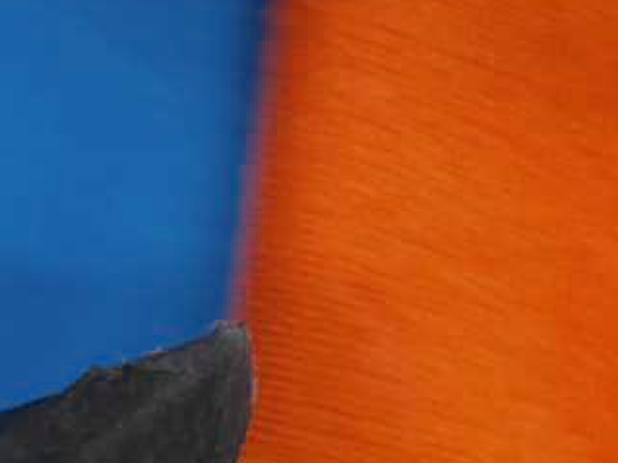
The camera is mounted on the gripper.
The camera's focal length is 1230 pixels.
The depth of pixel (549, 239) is 0.22m.
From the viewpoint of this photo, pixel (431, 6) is 0.23m away.
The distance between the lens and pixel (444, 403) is 0.21m.
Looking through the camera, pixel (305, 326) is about 0.22m away.
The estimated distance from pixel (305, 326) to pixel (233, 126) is 0.04m.
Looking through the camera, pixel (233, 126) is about 0.24m away.
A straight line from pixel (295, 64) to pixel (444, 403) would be 0.07m long.
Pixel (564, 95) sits 0.23m from the camera.
